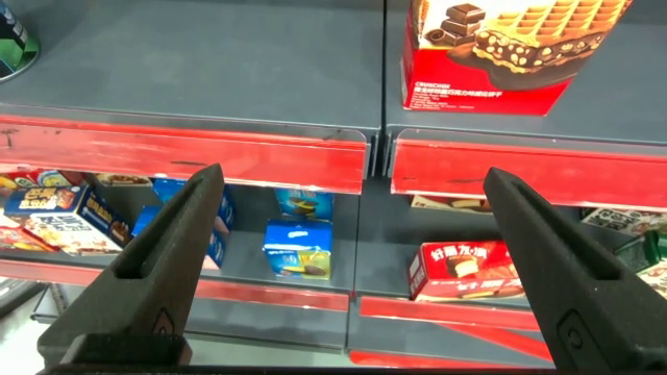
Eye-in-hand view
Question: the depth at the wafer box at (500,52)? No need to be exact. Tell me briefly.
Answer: In camera coordinates, the wafer box at (500,52) has a depth of 0.19 m.

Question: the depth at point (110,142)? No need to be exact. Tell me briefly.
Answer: In camera coordinates, point (110,142) has a depth of 0.24 m.

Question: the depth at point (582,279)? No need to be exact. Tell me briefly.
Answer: In camera coordinates, point (582,279) has a depth of 0.08 m.

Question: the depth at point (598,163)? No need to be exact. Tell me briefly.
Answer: In camera coordinates, point (598,163) has a depth of 0.22 m.

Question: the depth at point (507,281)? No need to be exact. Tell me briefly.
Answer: In camera coordinates, point (507,281) has a depth of 0.48 m.

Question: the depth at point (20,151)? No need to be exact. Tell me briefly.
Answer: In camera coordinates, point (20,151) has a depth of 0.25 m.

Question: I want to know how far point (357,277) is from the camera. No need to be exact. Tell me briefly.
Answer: The estimated depth of point (357,277) from the camera is 0.57 m.

